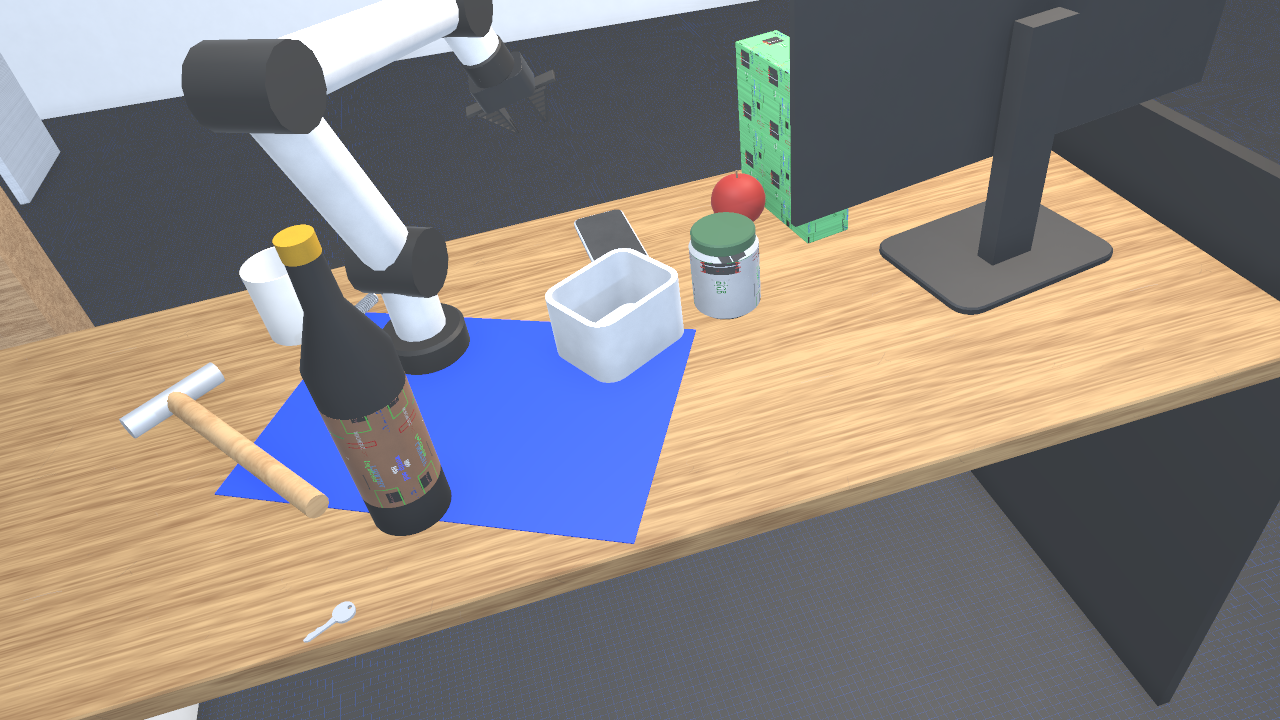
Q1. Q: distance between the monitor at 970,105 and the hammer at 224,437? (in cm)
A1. approximately 83.4 cm

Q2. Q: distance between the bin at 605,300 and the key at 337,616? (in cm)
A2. approximately 44.7 cm

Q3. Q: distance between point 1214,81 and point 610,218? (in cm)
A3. approximately 254.0 cm

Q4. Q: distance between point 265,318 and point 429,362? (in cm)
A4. approximately 23.0 cm

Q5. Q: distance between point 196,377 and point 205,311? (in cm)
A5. approximately 18.6 cm

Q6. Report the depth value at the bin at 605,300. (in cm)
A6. approximately 99.5 cm

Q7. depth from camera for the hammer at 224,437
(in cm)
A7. approximately 88.8 cm

